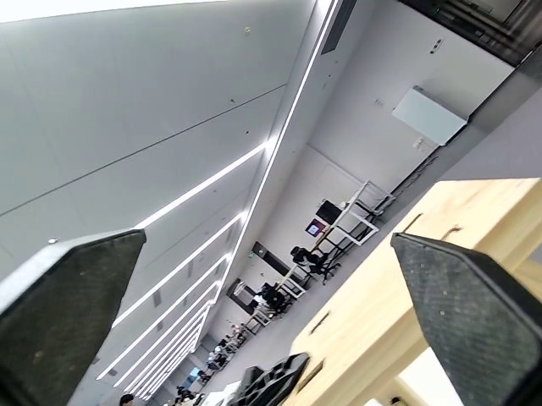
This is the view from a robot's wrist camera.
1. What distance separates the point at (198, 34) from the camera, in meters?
~2.00 m
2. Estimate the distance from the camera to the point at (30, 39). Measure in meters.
~1.26 m
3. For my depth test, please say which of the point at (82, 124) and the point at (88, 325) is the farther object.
the point at (82, 124)
